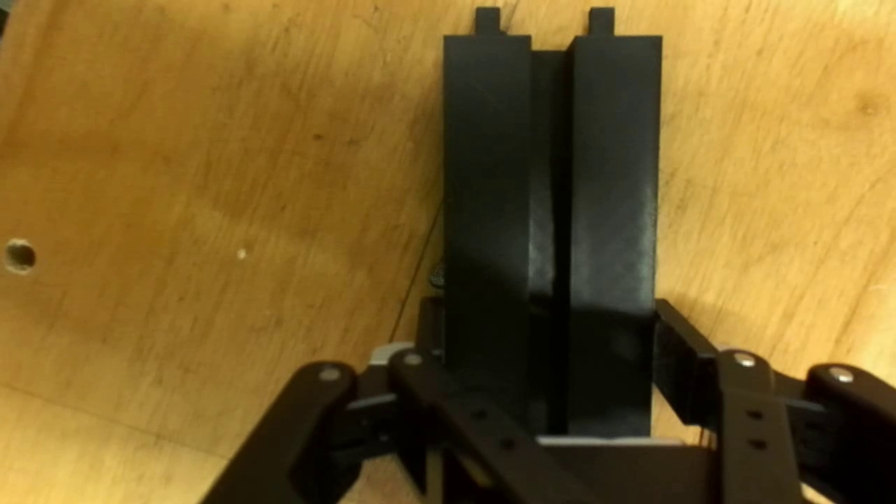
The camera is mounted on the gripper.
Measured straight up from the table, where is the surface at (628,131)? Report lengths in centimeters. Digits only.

1.8

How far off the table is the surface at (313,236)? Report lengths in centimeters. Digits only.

0.0

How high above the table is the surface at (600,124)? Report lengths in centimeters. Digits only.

1.7

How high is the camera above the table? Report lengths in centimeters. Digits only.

16.7

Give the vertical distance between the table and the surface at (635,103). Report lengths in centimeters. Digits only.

1.8

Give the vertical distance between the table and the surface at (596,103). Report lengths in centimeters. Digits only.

1.7

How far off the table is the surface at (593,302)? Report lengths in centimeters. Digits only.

1.6

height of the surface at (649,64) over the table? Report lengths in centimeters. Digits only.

1.9

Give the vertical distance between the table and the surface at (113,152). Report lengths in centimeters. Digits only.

0.0

